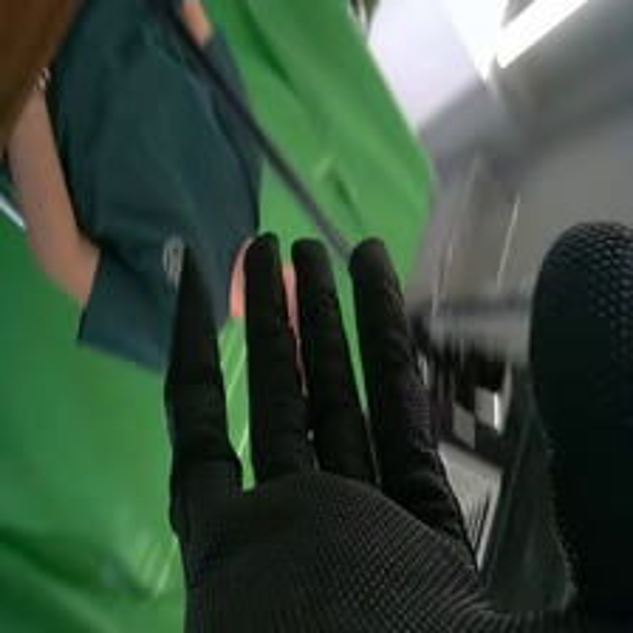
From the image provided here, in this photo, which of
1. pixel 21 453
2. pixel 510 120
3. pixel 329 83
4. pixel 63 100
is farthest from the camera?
pixel 510 120

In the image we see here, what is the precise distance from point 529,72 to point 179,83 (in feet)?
11.897

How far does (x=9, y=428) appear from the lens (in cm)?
98.9

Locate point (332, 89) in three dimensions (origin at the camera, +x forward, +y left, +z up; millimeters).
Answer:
(1422, -56, 566)

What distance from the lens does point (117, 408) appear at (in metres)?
1.122

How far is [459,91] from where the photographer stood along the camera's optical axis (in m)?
3.499

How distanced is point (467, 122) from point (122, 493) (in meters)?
3.843

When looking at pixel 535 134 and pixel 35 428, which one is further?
pixel 535 134

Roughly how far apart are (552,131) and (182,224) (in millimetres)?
3880

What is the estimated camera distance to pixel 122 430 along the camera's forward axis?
1.132 metres

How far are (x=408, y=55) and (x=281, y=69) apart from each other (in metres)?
2.718

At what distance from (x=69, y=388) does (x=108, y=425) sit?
13.7 cm

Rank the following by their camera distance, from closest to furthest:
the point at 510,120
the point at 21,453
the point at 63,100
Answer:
1. the point at 63,100
2. the point at 21,453
3. the point at 510,120

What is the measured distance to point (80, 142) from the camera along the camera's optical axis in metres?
0.659

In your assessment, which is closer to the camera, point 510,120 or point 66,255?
point 66,255

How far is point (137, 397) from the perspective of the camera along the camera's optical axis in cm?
115.4

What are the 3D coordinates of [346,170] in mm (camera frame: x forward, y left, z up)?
(1474, -123, 372)

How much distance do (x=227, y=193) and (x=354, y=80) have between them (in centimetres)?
84.4

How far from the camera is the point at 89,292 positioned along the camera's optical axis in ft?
2.286

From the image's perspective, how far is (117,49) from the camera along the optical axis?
67.0 cm

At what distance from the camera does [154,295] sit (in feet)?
2.550

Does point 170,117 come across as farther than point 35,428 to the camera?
No

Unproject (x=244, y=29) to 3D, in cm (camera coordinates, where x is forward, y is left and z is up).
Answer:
(124.9, 29.5, 63.0)
